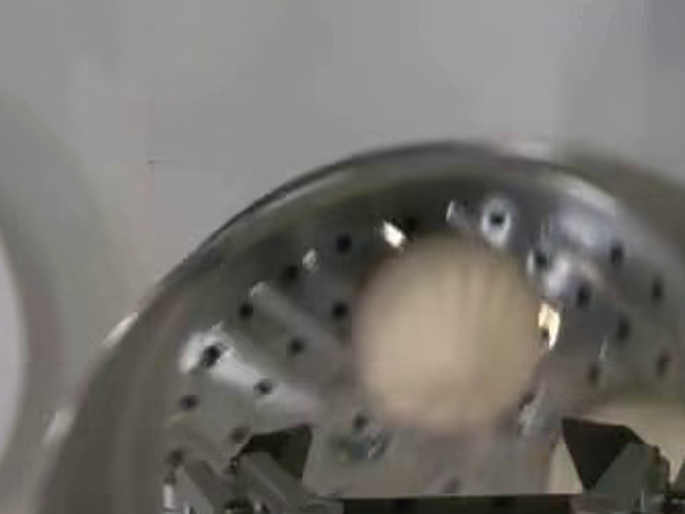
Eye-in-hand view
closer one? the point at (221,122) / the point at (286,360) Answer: The point at (286,360).
